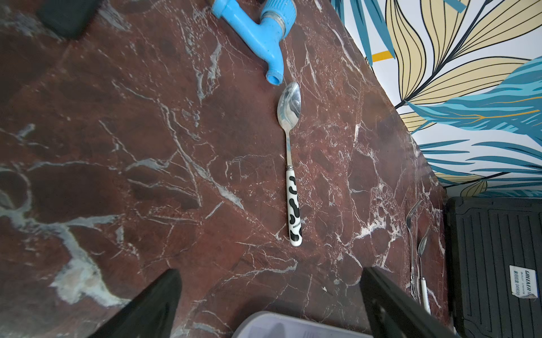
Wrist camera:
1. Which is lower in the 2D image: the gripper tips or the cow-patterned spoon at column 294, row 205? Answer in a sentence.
The gripper tips are lower in the 2D image.
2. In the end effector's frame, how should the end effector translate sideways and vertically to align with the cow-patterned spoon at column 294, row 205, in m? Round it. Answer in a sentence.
To center the cow-patterned spoon at column 294, row 205 on the tool axis, the gripper moves 0.03 m to the right and 0.05 m down.
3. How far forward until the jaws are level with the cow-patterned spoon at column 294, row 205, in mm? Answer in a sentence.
The cow-patterned spoon at column 294, row 205 lies ahead of the gripper tips, along the gripper axis, by 116 mm.
